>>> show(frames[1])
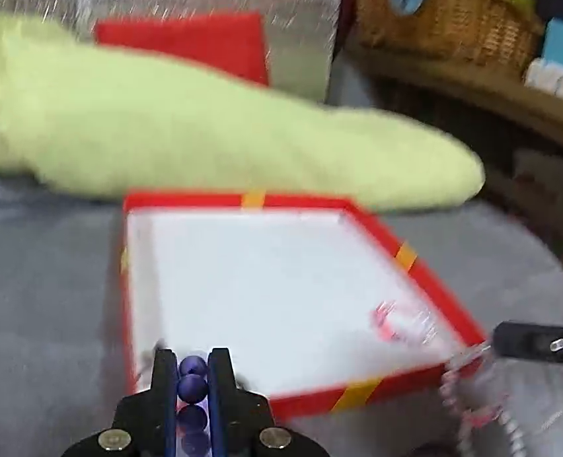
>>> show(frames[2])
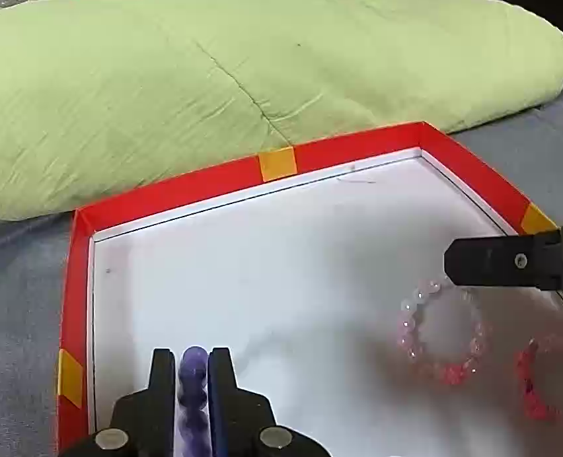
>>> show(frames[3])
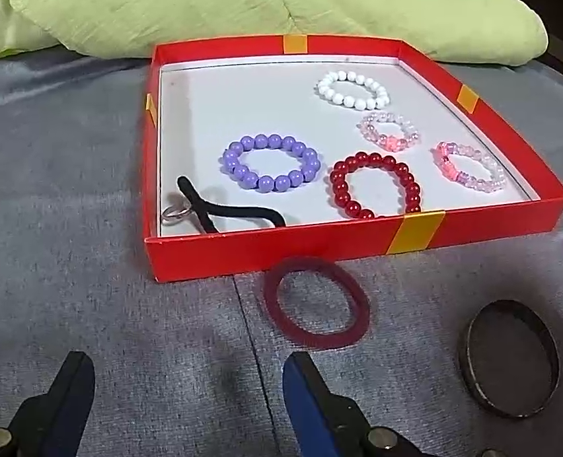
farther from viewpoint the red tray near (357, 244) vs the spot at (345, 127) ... the spot at (345, 127)
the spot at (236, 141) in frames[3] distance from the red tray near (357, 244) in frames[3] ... 11.2cm
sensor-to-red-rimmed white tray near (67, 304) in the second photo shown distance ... 18.2cm
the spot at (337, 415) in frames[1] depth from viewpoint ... 23.9cm
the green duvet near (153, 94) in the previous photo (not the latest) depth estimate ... 25.1cm
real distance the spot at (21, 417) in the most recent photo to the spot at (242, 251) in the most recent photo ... 12.7cm
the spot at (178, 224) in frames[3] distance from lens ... 21.5cm
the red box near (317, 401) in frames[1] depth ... 22.6cm
